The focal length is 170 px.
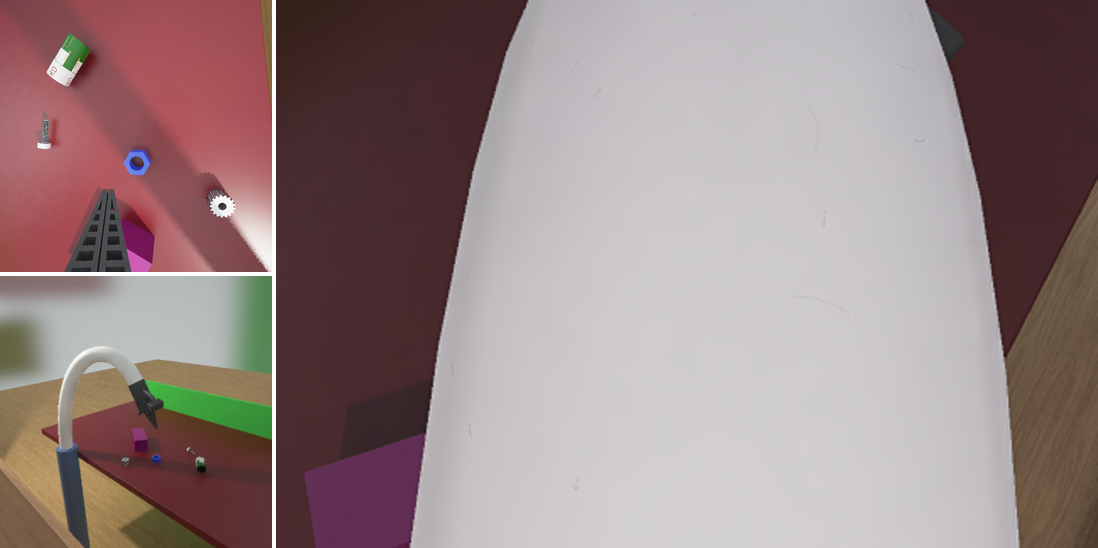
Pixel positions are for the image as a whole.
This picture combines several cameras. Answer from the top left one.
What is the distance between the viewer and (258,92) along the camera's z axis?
0.213 m

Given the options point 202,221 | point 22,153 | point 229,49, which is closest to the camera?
point 229,49

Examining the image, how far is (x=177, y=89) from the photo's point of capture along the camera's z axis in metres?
0.229

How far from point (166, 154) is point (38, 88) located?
0.742ft

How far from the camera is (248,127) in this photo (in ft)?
0.718

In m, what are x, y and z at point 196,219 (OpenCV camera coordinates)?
(0.087, 0.118, 0.243)

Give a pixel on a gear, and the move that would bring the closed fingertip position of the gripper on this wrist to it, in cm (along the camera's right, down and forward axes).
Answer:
(218, 198), offset (12.0, 4.1, 10.5)

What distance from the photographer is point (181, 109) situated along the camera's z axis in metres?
0.231

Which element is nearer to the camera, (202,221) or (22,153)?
(202,221)

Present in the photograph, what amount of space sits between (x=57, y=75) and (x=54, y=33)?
0.080 meters

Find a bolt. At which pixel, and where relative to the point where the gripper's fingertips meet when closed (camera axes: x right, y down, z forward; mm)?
[45, 134], offset (-123, -39, 151)

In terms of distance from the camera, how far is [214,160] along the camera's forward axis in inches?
9.08

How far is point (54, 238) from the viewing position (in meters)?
0.291

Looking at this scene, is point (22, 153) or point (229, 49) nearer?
point (229, 49)

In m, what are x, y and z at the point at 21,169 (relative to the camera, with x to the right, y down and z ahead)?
(-0.199, 0.058, 0.288)

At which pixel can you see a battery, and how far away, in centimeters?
(68, 60), 21.9 centimeters

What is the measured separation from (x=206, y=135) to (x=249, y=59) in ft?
0.344

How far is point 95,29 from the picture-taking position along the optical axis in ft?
0.785

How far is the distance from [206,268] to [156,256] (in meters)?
0.071

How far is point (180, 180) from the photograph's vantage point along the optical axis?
241 mm

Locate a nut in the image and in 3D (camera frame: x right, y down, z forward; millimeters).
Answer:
(132, 167), at (-4, 45, 240)
